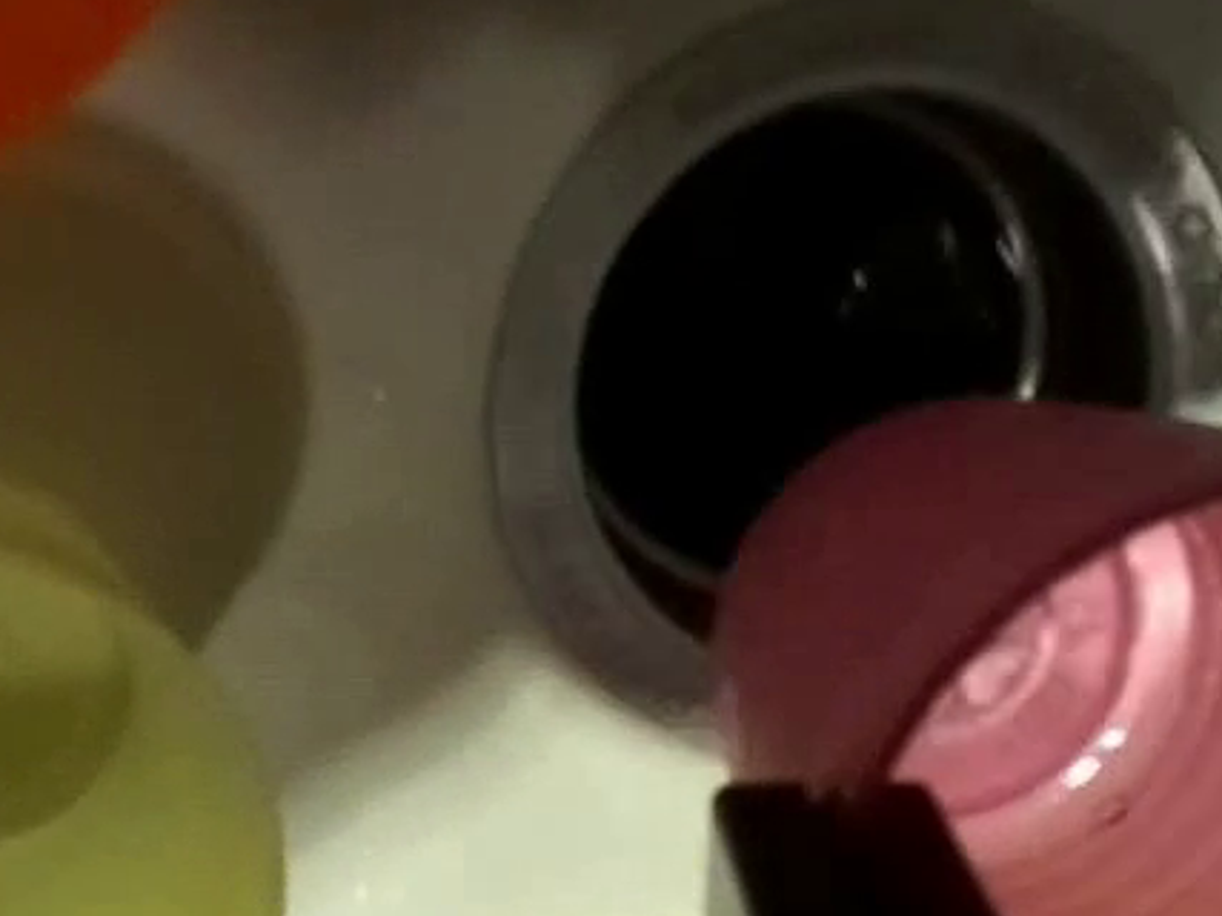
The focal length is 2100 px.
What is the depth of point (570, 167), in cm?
28.4
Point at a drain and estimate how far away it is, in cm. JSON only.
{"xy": [894, 216], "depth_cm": 30.1}
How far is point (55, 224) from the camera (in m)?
0.276
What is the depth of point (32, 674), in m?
0.288
